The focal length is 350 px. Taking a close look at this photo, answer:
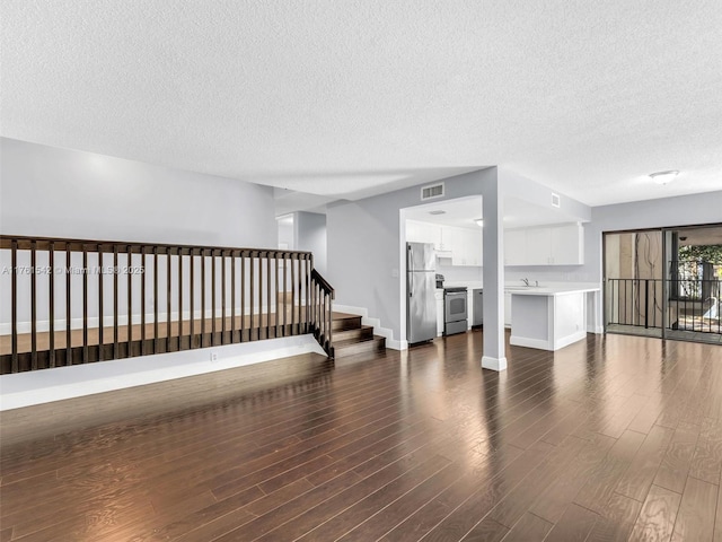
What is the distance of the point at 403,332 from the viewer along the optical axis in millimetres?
5766

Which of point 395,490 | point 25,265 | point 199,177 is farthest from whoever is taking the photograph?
point 199,177

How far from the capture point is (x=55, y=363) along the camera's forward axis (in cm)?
311

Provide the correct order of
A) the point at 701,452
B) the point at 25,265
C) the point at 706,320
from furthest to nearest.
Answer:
the point at 706,320 > the point at 25,265 > the point at 701,452

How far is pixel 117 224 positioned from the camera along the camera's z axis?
4547 mm

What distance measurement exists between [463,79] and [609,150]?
2.48 metres

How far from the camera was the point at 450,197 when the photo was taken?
484 cm

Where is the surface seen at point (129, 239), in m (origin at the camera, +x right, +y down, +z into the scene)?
(-3.06, -0.41, 4.59)

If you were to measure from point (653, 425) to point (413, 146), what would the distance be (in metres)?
3.26

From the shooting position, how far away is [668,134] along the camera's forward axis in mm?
3375

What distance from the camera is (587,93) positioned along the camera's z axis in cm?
258

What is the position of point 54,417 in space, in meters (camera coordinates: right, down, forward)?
(-2.82, 1.35, 3.21)

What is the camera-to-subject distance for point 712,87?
2.50 meters

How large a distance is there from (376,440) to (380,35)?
2.70 metres

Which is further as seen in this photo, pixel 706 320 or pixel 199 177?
pixel 706 320

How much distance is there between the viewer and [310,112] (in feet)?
9.40

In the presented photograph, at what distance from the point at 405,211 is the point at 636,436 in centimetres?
399

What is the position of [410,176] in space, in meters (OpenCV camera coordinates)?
(0.68, -1.30, 4.82)

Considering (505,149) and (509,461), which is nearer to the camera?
(509,461)

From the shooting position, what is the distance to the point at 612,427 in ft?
9.28

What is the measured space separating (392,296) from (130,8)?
4749 millimetres

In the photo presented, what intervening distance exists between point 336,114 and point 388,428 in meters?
2.63

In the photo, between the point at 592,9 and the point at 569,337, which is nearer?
the point at 592,9
